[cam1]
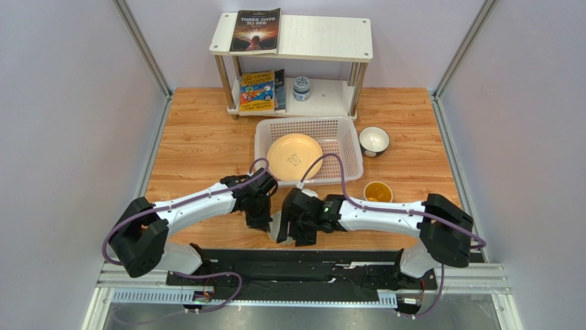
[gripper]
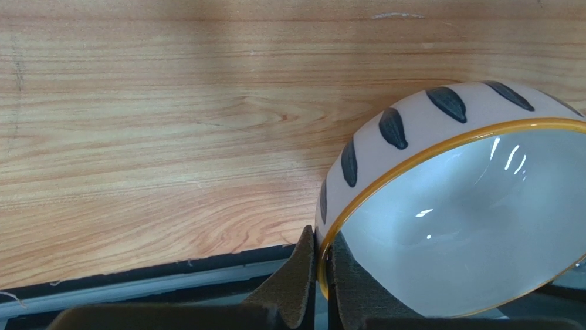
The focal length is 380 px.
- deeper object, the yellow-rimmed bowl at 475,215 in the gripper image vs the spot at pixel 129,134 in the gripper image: the yellow-rimmed bowl at 475,215 in the gripper image
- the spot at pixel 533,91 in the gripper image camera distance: 11cm
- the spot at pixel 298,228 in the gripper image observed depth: 20cm
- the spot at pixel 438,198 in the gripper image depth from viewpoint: 17cm
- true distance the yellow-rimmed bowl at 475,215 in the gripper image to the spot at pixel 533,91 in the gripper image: 7cm
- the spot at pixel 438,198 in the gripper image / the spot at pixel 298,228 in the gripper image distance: 7cm
